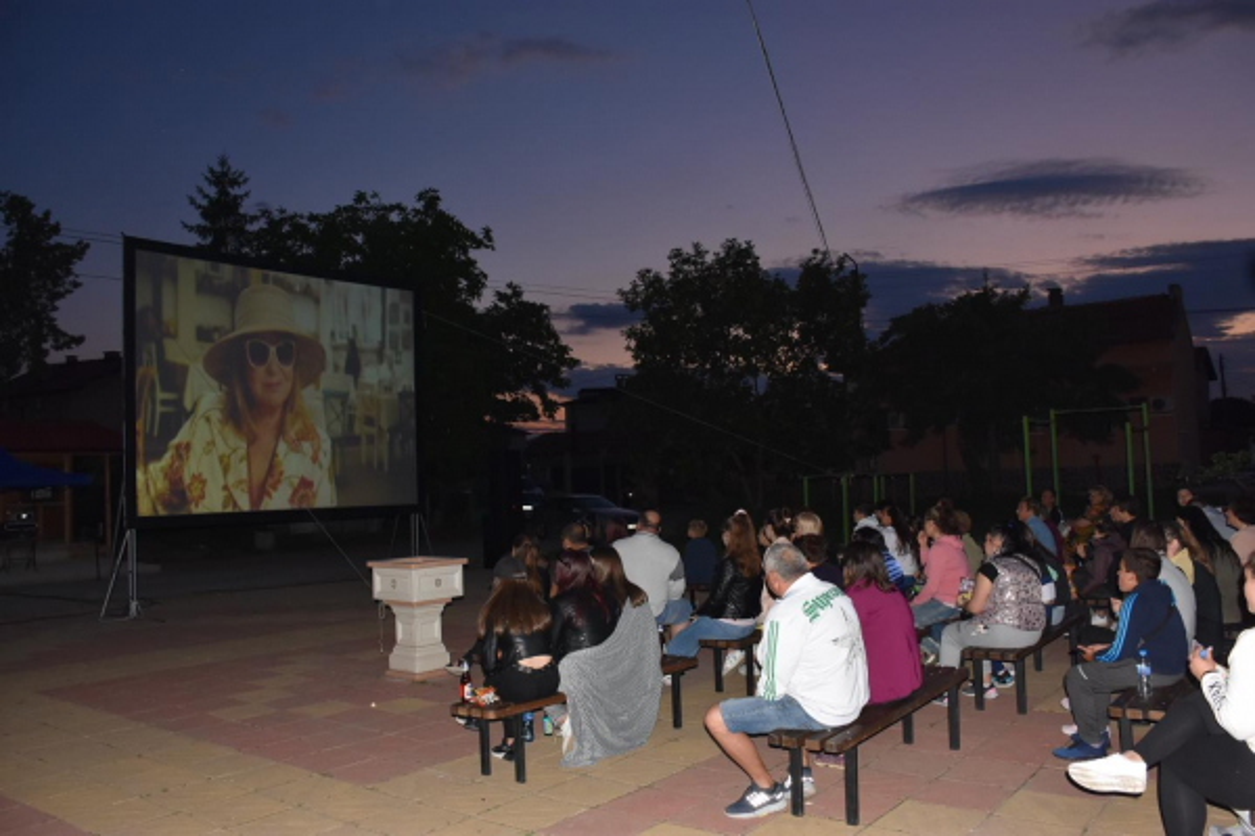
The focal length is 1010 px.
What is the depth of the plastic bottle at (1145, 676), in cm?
539.5
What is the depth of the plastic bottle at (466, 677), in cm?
633.2
